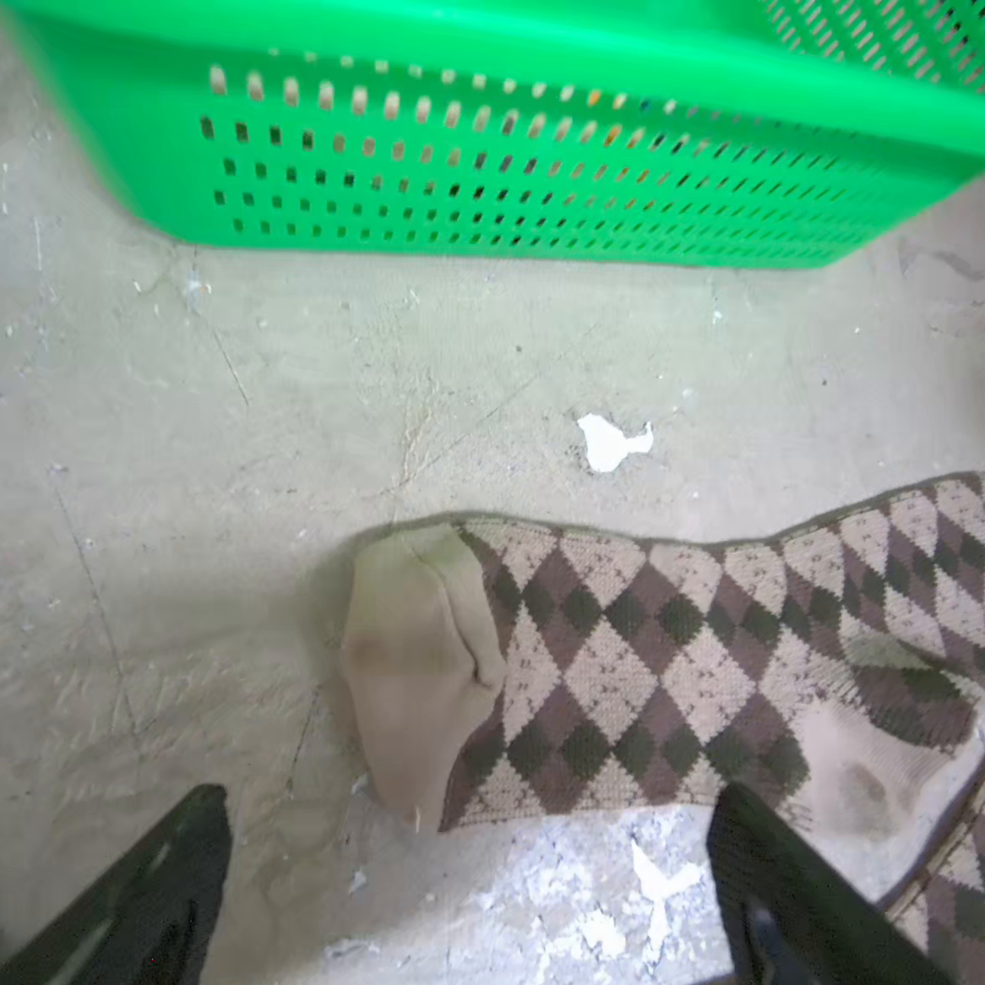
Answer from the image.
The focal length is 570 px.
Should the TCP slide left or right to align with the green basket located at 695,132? The answer is right.
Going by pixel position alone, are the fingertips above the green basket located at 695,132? No.
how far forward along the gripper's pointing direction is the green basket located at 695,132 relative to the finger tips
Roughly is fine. 12cm forward.
